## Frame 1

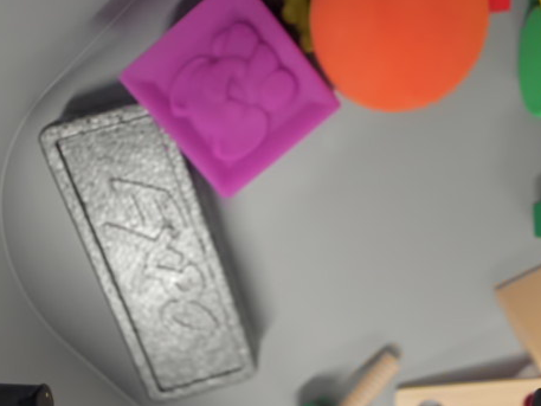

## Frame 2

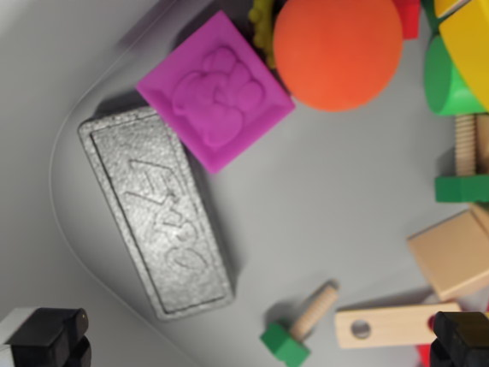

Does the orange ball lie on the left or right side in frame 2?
right
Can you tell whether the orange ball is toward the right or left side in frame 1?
right
